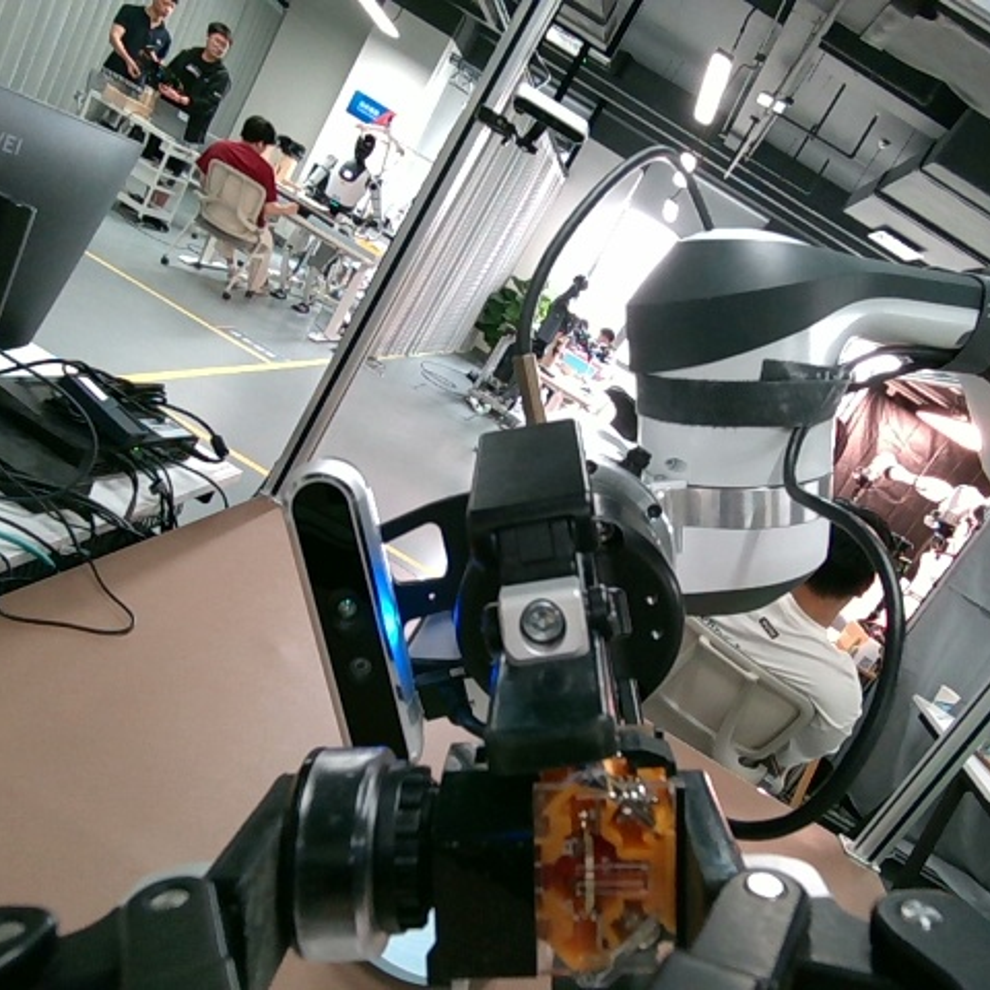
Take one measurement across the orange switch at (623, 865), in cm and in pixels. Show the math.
Physical span ≈ 2.3 cm
Endpoints: (534, 867), (674, 864)
Span in pixels = sqrt((674 - 534)^2 + (867 - 864)^2) = 140 px
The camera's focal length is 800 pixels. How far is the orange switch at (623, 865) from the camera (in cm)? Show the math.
Distance from the camera = focal length * physical span / span in pixels = 800 * 2.3 / 140 = 13.1 cm
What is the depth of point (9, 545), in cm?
86.2
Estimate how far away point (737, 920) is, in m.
0.104
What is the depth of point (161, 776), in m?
0.696
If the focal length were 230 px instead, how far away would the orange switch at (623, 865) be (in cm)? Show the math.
Distance from the camera = focal length * physical span / span in pixels = 230 * 2.3 / 140 = 3.8 cm
